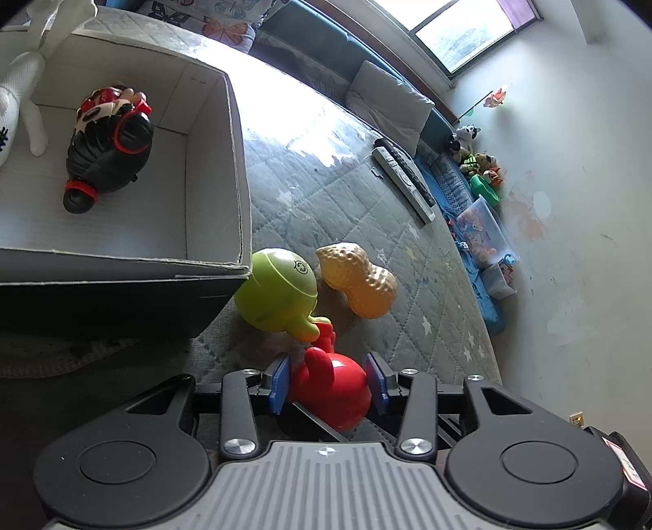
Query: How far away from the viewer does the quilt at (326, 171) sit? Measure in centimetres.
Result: 34.5 cm
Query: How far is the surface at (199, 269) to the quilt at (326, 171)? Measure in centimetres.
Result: 28.3 cm
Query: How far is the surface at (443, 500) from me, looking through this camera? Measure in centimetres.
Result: 4.4 cm
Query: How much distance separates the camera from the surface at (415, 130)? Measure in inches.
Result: 68.7 in
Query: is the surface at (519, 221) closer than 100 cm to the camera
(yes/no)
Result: no
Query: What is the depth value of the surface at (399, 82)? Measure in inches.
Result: 60.3 in
